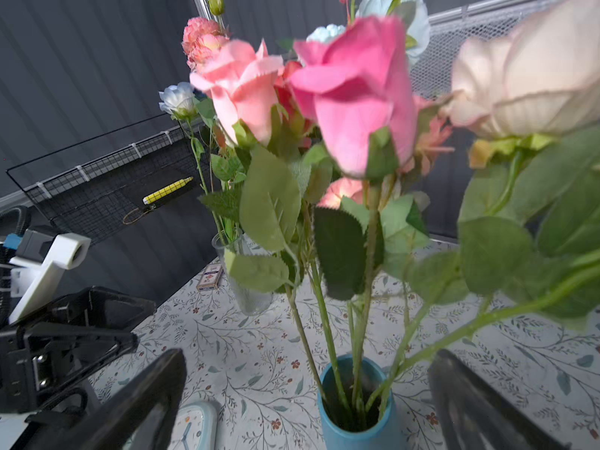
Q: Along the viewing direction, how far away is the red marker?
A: I don't see any red marker in this image.
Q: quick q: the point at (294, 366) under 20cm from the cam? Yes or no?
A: no
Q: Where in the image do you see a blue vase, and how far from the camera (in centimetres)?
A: (354, 413), 26.2cm
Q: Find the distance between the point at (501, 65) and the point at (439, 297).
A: 12.9cm
